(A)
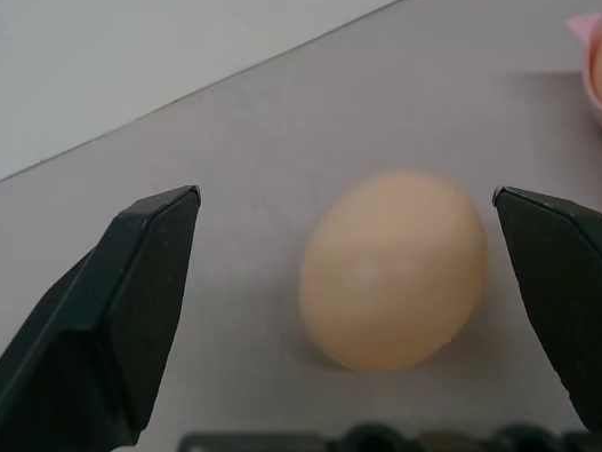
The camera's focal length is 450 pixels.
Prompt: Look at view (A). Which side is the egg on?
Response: right

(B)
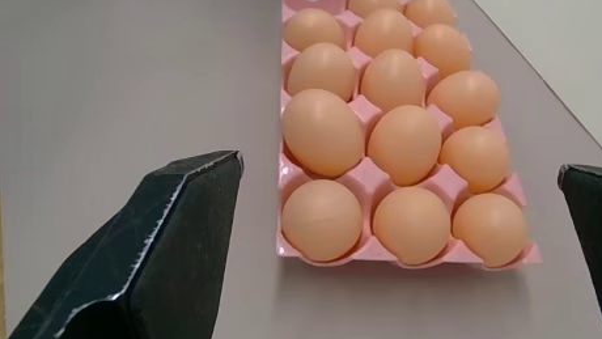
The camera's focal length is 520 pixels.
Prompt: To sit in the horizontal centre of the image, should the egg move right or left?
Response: left

